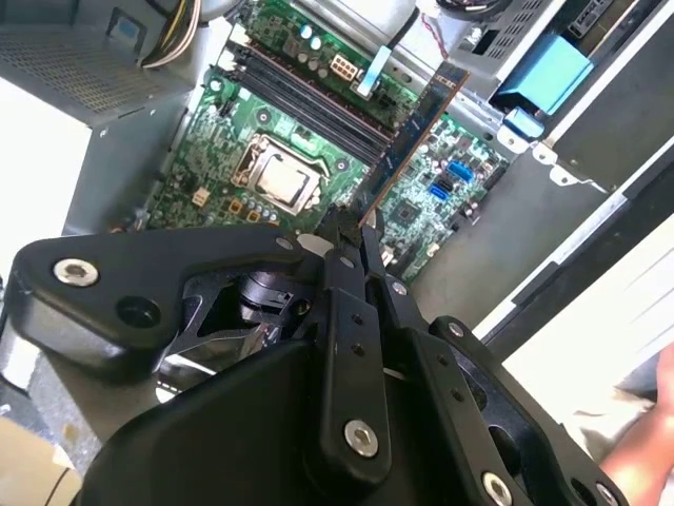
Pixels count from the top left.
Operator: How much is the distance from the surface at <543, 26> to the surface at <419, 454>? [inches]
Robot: Around 7.7in, point to point.
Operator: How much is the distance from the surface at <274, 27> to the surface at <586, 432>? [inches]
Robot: Around 35.3in, point to point.
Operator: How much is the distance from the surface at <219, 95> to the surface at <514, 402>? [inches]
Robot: Around 12.5in, point to point.
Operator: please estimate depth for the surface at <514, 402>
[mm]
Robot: It's about 95mm away.
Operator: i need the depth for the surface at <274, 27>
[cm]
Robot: 30.8cm or so.
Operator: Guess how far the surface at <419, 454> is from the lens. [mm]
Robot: It's roughly 73mm from the lens.
